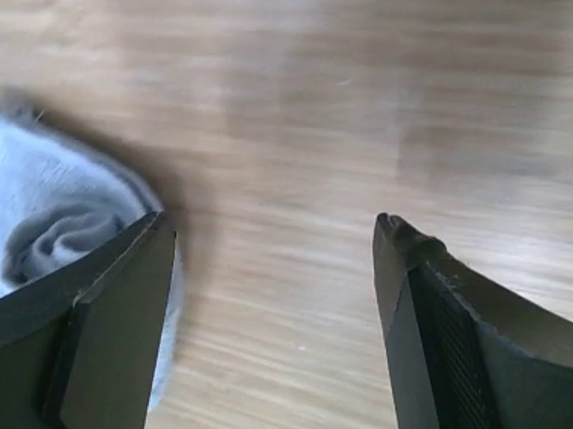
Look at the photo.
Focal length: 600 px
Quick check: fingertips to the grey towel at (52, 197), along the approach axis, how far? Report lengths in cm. 4.2 cm
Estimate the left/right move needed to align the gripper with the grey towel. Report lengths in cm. left: 8.0 cm
